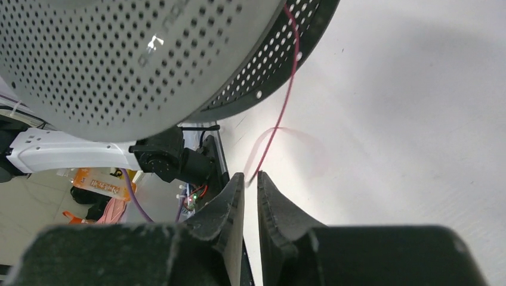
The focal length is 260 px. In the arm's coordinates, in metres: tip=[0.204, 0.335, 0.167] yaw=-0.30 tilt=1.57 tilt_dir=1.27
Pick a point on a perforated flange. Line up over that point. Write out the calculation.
Perforated flange: pixel (114, 65)
Going straight down, the gripper lands at: (251, 176)
Offset right in the picture ≈ 0.016 m, after correcting for the viewing angle (in raw pixels, the point is left of the landing spot)
Offset up in the picture ≈ 0.005 m
Picture right, in the arm's axes = (cos(yaw), sin(yaw)) = (cos(-0.30), sin(-0.30)) = (0.955, -0.296)
Picture up, in the arm's axes = (-sin(yaw), cos(yaw)) = (0.296, 0.955)
Move = offset right × picture right + offset up × picture up = 0.016 × (0.955, -0.296) + 0.005 × (0.296, 0.955) = (0.017, 0.000) m
Goal = tip + move = (0.204, 0.335) + (0.017, 0.000) = (0.221, 0.335) m
Distance to move = √(0.017² + 0.000²) = 0.017 m
Already lined up (within 0.02 m)? 0.017 < 0.02, so yes
